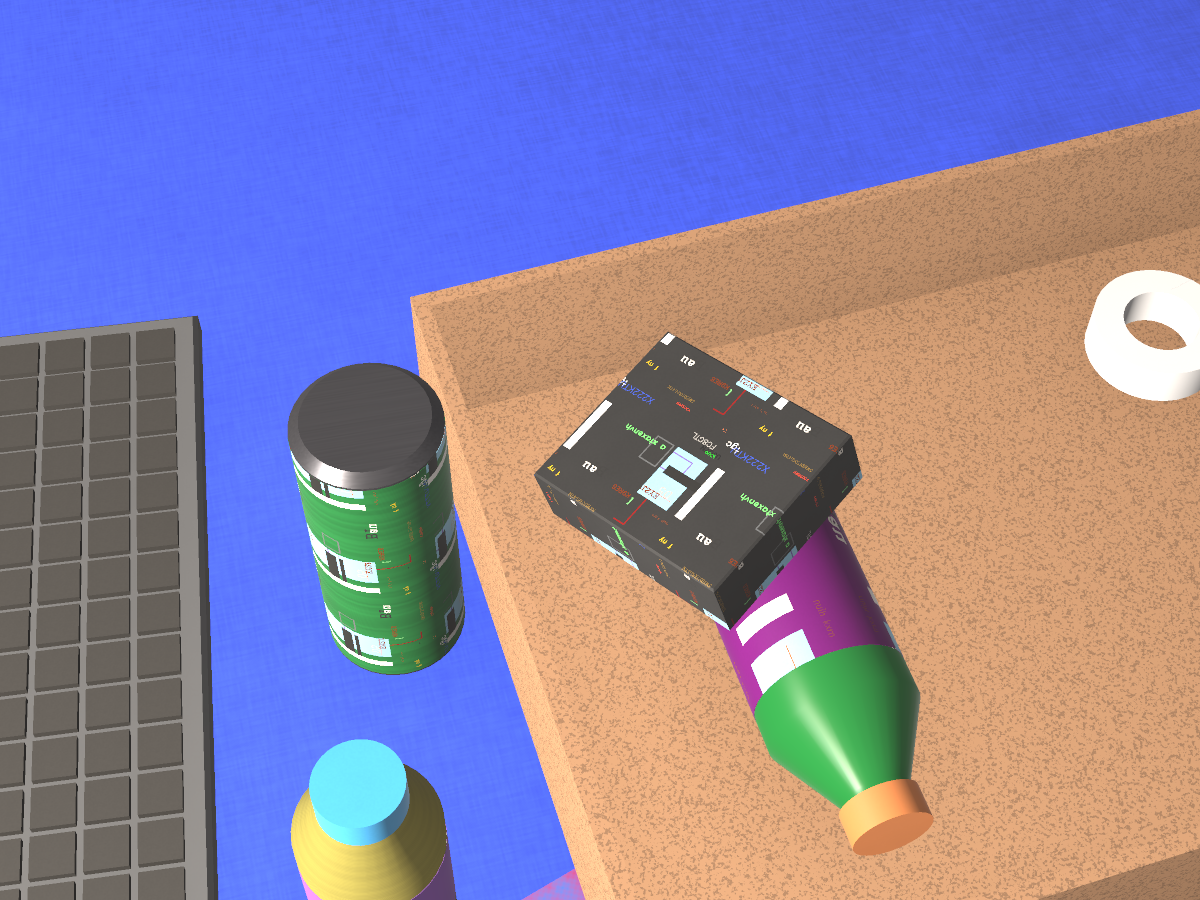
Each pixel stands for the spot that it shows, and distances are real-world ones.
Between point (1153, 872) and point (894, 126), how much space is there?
41.4 cm

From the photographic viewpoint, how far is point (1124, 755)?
70.0cm

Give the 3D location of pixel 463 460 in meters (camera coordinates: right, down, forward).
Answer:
(-0.051, 0.004, 0.697)

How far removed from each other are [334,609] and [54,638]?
11.1 centimetres

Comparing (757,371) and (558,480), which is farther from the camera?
(757,371)

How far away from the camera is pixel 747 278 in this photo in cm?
78.2

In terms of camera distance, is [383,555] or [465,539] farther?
[465,539]

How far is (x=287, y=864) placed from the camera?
0.680 m

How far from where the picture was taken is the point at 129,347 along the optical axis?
0.798 m

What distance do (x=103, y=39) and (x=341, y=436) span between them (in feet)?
1.310

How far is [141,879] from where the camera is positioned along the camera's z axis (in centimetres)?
65.8

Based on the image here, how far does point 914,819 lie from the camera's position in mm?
645

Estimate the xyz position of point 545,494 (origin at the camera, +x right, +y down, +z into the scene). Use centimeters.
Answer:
(-2.0, 1.7, 70.2)

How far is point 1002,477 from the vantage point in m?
0.774

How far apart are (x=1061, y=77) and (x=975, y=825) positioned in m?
0.406

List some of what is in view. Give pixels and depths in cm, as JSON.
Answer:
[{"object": "can", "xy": [380, 514], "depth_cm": 63.1}, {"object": "box", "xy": [700, 477], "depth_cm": 67.2}]

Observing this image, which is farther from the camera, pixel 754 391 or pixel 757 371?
pixel 757 371

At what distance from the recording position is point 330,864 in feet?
1.932
